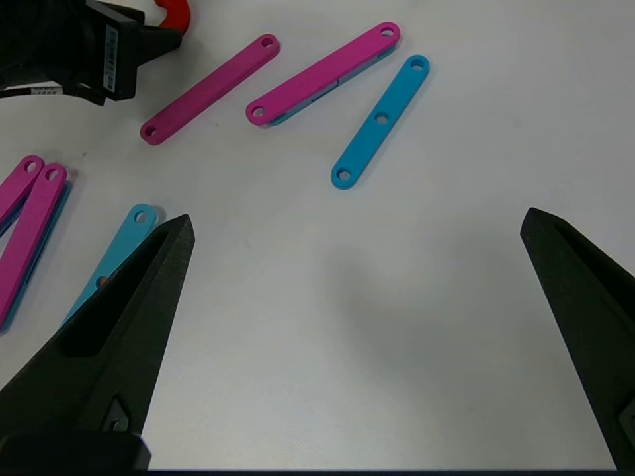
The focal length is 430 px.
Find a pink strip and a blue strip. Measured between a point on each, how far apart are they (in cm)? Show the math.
Pink strip: pixel (190, 104), depth ≈ 32.1 cm
Blue strip: pixel (370, 137), depth ≈ 29.7 cm
Offset across the image ≈ 13.5 cm
Depth offset = 32.1 - 29.7 = 2.4 cm
Distance = sqrt(offset across the image^2 + depth offset^2) = sqrt(13.5^2 + 2.4^2) = 13.7 cm
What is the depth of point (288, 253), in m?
0.286
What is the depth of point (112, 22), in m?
0.254
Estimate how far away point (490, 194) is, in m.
0.284
